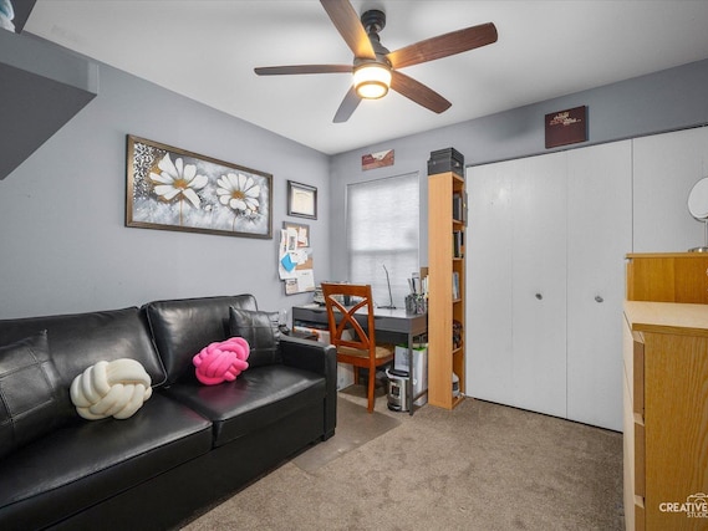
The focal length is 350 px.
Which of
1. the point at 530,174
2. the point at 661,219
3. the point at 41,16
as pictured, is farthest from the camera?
the point at 530,174

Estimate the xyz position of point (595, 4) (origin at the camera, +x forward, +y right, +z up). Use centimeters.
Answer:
(176, 123, 133)

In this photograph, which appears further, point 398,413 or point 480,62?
point 398,413

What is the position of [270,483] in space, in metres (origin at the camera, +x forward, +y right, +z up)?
(1.87, -0.45, -1.18)

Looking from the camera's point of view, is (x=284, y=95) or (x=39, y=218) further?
(x=284, y=95)

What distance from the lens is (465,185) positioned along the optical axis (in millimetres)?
3182

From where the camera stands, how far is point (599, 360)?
255 cm

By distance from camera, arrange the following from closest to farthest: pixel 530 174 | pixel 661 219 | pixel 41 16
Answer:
1. pixel 41 16
2. pixel 661 219
3. pixel 530 174

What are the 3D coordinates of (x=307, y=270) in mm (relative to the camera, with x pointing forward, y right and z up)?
(3772, -501, -54)

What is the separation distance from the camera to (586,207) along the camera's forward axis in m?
2.60

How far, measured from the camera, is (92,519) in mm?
1272

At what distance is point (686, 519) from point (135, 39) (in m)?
3.12

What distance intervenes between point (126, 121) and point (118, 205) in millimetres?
583

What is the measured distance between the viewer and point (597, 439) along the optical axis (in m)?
2.36

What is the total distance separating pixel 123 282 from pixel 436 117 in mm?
2809

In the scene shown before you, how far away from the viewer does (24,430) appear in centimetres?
131

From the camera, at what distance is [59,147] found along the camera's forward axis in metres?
2.08

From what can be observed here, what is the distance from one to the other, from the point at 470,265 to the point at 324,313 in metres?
1.43

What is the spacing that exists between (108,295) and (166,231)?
578 millimetres

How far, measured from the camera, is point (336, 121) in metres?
2.41

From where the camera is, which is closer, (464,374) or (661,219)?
(661,219)

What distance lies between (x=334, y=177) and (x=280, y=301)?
1607 mm

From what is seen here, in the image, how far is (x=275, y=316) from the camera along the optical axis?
264cm
